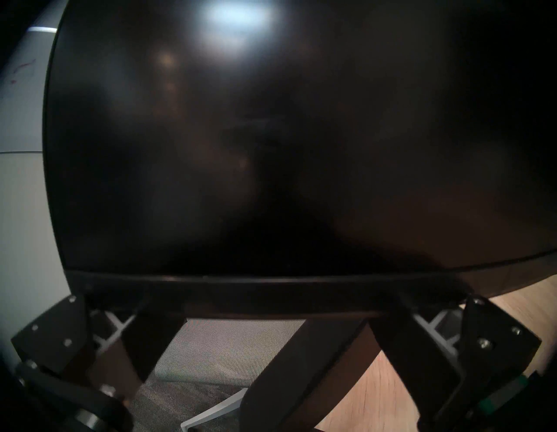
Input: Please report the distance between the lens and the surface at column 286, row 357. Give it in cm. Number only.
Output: 14.8
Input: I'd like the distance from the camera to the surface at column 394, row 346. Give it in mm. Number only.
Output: 72
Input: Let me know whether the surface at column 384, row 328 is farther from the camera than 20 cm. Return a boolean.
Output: false
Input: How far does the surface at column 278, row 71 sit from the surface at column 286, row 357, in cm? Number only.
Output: 17.3
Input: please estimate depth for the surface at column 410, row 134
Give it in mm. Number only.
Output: 41
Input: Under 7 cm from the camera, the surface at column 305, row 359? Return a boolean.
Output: false
